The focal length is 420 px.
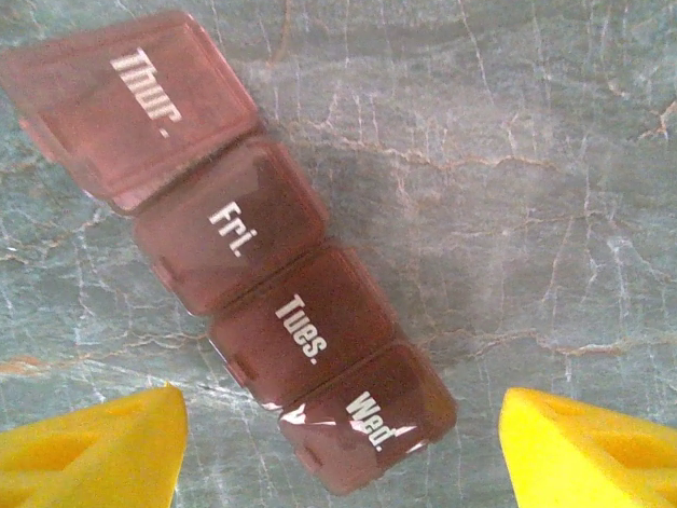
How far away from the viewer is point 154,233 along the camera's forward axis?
9.3cm

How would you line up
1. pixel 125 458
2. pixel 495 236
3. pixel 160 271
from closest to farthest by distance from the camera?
pixel 125 458, pixel 160 271, pixel 495 236

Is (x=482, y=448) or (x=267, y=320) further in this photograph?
(x=482, y=448)

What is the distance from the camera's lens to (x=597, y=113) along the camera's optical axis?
0.115 m

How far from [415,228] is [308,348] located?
4.5 centimetres

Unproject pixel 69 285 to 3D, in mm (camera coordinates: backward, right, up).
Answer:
(-119, -76, -9)

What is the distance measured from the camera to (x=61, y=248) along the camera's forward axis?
0.383 feet

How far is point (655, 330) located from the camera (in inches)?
4.94

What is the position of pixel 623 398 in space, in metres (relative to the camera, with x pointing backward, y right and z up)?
(-0.129, 0.088, -0.045)

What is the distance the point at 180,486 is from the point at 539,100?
0.508 ft

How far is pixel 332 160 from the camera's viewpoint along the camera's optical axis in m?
0.115

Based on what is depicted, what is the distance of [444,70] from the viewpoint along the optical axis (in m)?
0.112

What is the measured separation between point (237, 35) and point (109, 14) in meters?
0.033

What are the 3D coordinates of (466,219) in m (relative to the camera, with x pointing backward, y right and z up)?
(-0.119, 0.036, 0.010)

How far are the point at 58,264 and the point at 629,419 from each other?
140 millimetres

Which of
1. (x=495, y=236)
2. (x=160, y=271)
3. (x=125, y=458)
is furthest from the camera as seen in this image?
(x=495, y=236)

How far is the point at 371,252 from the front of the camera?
0.119m

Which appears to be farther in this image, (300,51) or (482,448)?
(482,448)

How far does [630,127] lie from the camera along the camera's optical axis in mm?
115

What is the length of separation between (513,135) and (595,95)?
2.5 cm

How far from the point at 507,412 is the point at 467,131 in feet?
0.236

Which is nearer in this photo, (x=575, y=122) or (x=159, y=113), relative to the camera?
(x=159, y=113)

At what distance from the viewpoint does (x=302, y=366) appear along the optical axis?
0.100 m
